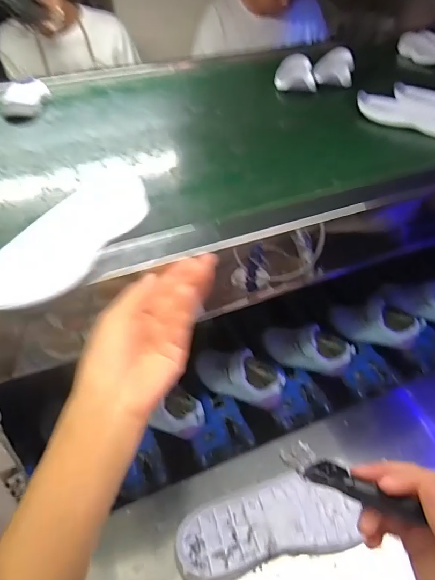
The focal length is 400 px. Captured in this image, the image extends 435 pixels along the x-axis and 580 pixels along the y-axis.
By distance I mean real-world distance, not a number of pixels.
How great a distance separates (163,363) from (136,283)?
2.94 inches

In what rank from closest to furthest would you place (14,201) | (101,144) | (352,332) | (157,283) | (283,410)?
(157,283) < (14,201) < (101,144) < (283,410) < (352,332)

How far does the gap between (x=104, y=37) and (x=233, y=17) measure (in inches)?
19.38

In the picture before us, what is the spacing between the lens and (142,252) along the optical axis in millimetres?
356

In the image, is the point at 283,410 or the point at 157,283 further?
the point at 283,410

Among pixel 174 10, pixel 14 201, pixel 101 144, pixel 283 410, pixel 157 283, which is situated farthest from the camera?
pixel 174 10

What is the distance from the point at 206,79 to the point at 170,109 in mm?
194

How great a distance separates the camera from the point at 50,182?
495 mm

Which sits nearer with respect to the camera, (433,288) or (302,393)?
(302,393)

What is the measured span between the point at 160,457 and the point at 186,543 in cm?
15.4

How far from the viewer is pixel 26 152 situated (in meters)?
0.569

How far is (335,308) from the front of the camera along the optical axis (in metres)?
0.832

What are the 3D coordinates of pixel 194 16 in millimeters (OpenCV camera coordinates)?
(-85, -1035, 1464)

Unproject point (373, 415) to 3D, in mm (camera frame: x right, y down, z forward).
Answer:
(234, 187, 598)

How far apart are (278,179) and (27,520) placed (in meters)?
0.408

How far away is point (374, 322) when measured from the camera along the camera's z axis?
72.9 cm

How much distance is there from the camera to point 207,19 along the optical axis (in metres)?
1.468

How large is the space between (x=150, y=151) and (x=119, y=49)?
3.409 feet

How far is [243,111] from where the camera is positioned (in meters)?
0.656

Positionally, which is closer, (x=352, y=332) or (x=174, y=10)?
(x=352, y=332)

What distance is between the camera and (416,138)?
1.849ft

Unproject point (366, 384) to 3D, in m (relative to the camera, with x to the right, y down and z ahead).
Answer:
(0.258, 0.164, 0.686)

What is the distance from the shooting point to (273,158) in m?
0.521
